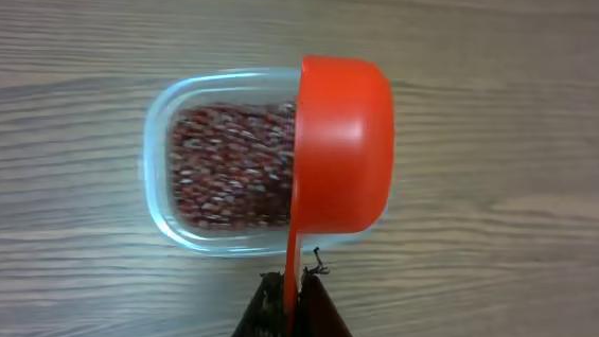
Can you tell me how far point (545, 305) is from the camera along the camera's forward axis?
33.5 centimetres

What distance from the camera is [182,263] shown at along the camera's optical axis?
272 millimetres

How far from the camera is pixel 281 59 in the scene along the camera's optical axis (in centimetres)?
30.6

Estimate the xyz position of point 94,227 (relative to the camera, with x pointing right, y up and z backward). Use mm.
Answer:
(-156, -45, -262)

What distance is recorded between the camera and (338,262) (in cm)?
29.7

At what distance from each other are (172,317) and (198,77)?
0.18m

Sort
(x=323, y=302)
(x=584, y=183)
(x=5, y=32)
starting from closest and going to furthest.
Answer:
1. (x=323, y=302)
2. (x=5, y=32)
3. (x=584, y=183)

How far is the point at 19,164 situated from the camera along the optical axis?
10.06 inches

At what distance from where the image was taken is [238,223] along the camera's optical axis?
248 mm

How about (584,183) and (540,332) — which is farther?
(584,183)

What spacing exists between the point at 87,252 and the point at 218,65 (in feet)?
0.59

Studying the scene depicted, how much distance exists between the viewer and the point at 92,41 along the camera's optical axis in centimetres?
27.5

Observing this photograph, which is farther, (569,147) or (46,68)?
(569,147)

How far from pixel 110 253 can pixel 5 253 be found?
70 mm

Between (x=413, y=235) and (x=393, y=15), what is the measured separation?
0.21m

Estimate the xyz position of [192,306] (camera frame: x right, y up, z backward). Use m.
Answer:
(-0.084, -0.109, -0.270)

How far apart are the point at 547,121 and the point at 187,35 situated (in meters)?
0.37

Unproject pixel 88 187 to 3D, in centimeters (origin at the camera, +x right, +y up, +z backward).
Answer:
(-16.2, -1.4, -26.4)

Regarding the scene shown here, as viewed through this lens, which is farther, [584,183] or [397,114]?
[584,183]

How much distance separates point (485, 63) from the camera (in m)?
0.35

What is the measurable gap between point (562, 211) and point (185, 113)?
0.38 m

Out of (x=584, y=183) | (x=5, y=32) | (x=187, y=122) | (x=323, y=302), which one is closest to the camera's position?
(x=323, y=302)

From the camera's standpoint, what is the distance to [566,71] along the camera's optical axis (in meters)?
0.37
